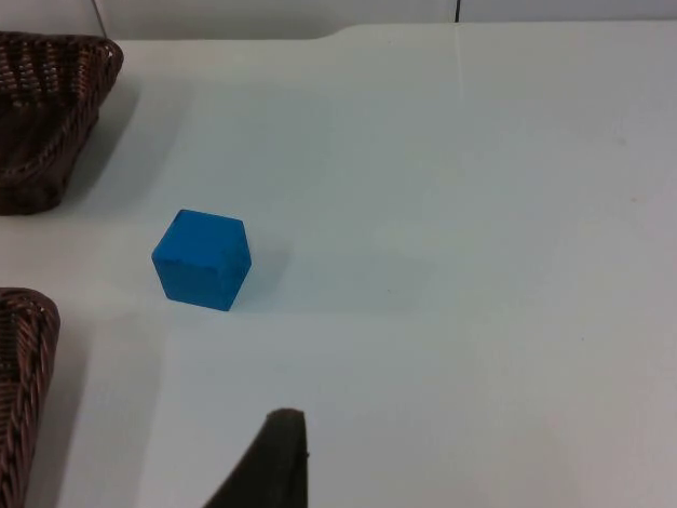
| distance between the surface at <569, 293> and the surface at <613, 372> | 6.8cm |
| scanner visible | no |
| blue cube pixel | <201, 258> |
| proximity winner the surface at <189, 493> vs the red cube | not in the image |
